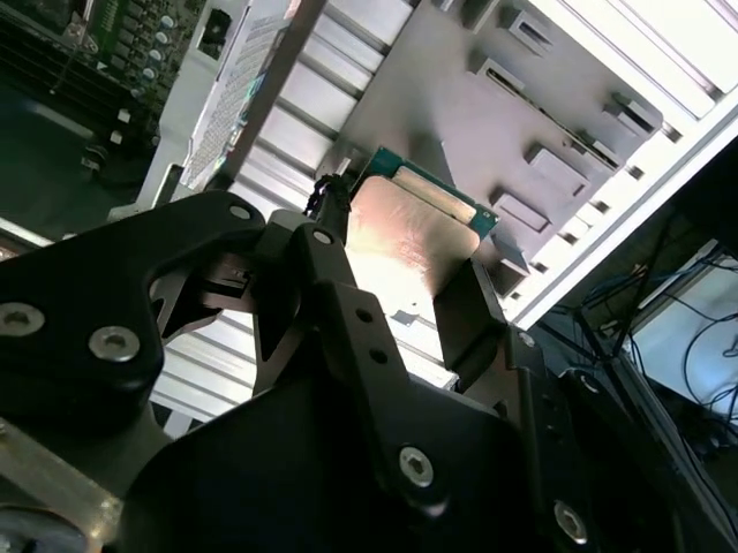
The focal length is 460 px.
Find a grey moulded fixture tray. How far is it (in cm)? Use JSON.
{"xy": [492, 100], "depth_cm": 36.5}
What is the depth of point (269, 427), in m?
0.069
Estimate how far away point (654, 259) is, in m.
1.281
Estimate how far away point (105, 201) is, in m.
0.320
